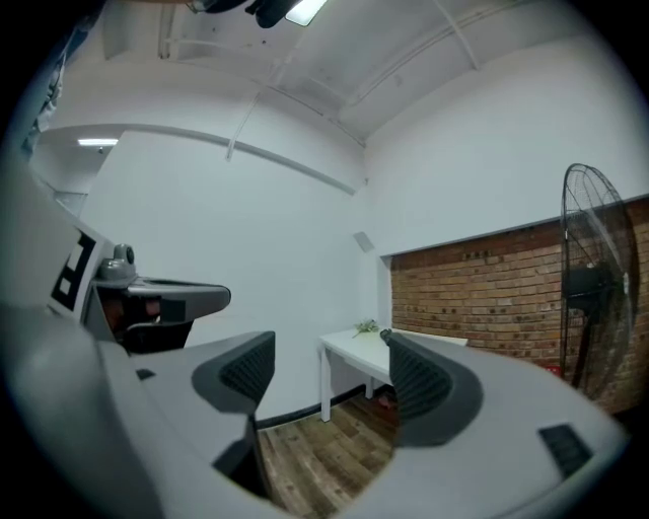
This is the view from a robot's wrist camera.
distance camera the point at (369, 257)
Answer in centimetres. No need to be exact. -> 150
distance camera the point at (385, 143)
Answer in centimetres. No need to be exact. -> 153
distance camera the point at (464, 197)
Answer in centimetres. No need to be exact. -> 86
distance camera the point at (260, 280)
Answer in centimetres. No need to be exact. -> 95
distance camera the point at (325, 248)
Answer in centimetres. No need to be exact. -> 129
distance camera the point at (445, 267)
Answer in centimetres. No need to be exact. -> 107
